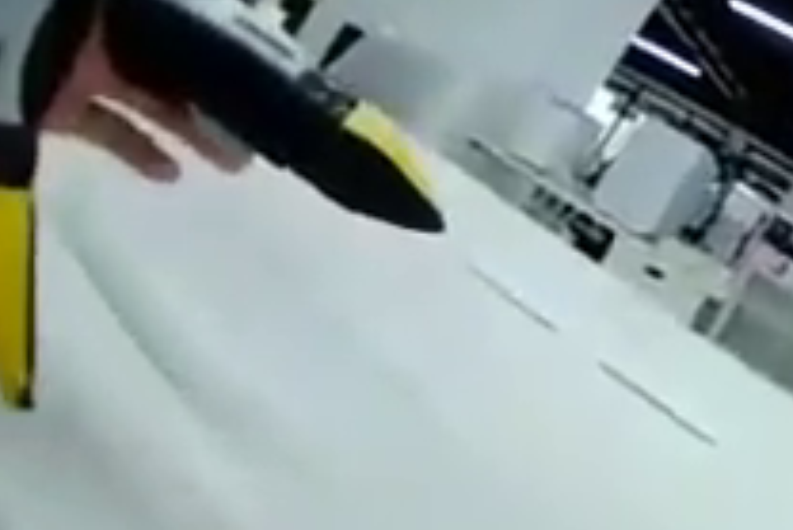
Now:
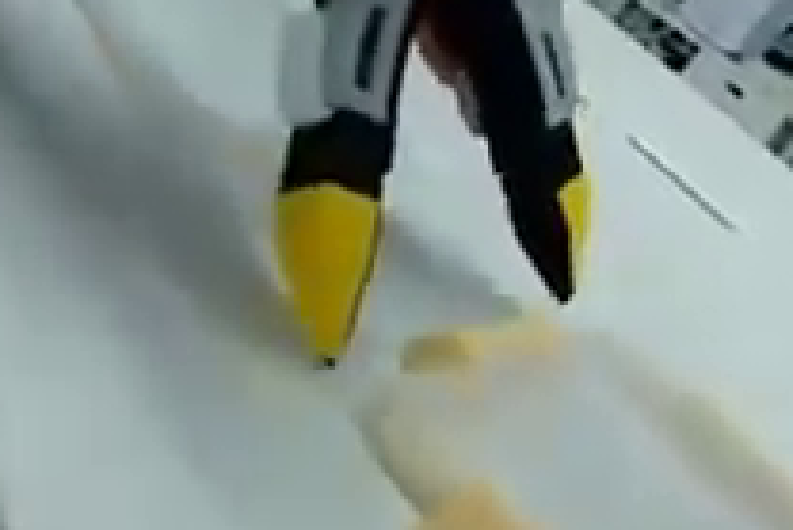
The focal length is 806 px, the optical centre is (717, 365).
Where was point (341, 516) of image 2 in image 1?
out of view
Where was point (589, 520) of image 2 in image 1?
out of view
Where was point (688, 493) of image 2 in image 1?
out of view
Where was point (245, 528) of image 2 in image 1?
out of view
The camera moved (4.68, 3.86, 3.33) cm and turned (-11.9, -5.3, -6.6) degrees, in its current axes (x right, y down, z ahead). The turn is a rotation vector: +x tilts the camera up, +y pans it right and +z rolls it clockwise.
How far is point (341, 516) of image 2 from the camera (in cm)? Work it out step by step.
In image 1: out of view, so can't triangulate
Depth ≈ 17.5 cm
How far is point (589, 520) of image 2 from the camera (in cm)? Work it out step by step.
In image 1: out of view, so can't triangulate
Depth ≈ 23.8 cm
